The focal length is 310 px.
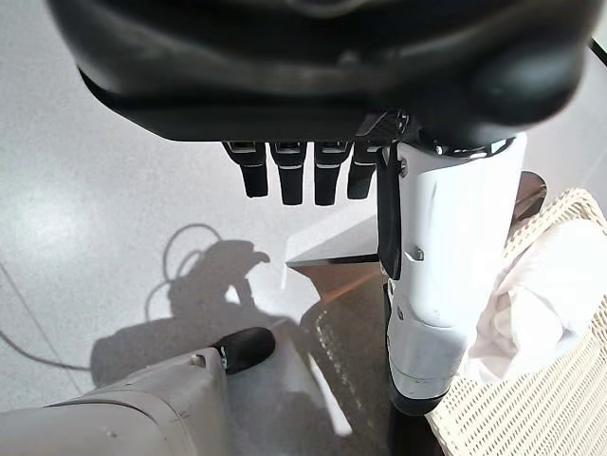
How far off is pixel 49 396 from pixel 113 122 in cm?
48.4

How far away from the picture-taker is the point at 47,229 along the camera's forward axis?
522 mm

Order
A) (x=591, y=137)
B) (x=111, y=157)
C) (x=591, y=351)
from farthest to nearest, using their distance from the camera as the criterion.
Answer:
(x=591, y=137)
(x=111, y=157)
(x=591, y=351)

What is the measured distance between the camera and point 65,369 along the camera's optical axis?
1.581 feet

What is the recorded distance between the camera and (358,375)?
0.608 metres

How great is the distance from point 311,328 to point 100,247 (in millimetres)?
407

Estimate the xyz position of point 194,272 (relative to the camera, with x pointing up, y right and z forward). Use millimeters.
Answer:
(-90, -213, 572)

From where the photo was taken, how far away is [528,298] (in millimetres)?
303

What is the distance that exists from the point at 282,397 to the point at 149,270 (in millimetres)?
330

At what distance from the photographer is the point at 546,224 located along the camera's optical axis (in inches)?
13.46

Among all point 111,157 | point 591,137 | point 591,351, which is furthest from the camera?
point 591,137

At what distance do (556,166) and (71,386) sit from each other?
4.367 ft

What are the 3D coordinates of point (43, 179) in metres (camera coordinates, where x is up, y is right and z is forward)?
(0.078, -0.469, 0.544)

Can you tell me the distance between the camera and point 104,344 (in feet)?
1.652

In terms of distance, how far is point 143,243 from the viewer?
55.9cm

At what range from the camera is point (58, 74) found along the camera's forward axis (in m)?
0.612

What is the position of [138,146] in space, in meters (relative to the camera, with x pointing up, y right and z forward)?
(0.151, -0.338, 0.611)

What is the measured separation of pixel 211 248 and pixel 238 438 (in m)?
0.333

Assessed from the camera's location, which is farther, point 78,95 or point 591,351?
point 78,95

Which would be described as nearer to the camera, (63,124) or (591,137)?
(63,124)

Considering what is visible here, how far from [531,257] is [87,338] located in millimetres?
631

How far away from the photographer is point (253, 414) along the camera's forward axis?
54.5 centimetres

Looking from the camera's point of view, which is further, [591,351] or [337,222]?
[337,222]
